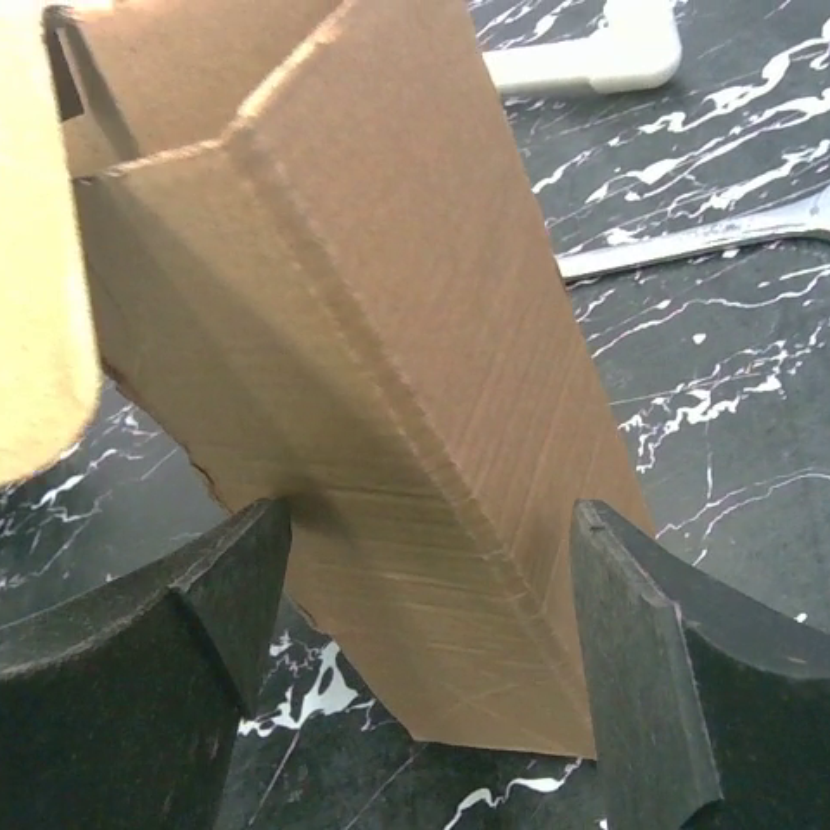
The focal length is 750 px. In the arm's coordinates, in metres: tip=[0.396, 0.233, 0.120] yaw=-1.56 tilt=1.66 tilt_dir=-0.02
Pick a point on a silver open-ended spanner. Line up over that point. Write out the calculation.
Silver open-ended spanner: at (825, 217)
Going straight down, the gripper lands at: (423, 511)
Offset right in the picture: about 0.127 m
Offset up in the picture: about 0.166 m
Picture right, in the arm's axes = (cos(yaw), sin(yaw)) = (cos(-1.56), sin(-1.56)) = (0.011, -1.000)
Picture up, in the arm's axes = (-sin(yaw), cos(yaw)) = (1.000, 0.011)
Move = offset right * picture right + offset up * picture up = 0.127 * (0.011, -1.000) + 0.166 * (1.000, 0.011) = (0.167, -0.125) m
Target = tip + move = (0.396, 0.233) + (0.167, -0.125) = (0.563, 0.108) m
Distance to move = sqrt(0.167^2 + (-0.125)^2) = 0.209 m
Lined up before moving (within 0.02 m)? 0.209 >= 0.02, so no
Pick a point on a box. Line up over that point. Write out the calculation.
Box: at (341, 341)
Going straight down, the gripper lands at: (423, 511)
Offset right in the picture: about 0.011 m (as if seen from straight overhead; perspective puts the point's pixel left of the landing spot)
Offset up in the picture: about -0.010 m (as if seen from straight overhead; perspective puts the point's pixel above the landing spot)
Picture right, in the arm's axes = (cos(yaw), sin(yaw)) = (cos(-1.56), sin(-1.56)) = (0.011, -1.000)
Picture up, in the arm's axes = (-sin(yaw), cos(yaw)) = (1.000, 0.011)
Move = offset right * picture right + offset up * picture up = 0.011 * (0.011, -1.000) + (-0.010) * (1.000, 0.011) = (-0.010, -0.011) m
Target = tip + move = (0.396, 0.233) + (-0.010, -0.011) = (0.386, 0.222) m
Distance to move = sqrt((-0.010)^2 + (-0.011)^2) = 0.015 m
Lined up before moving (within 0.02 m)? 0.015 < 0.02, so yes
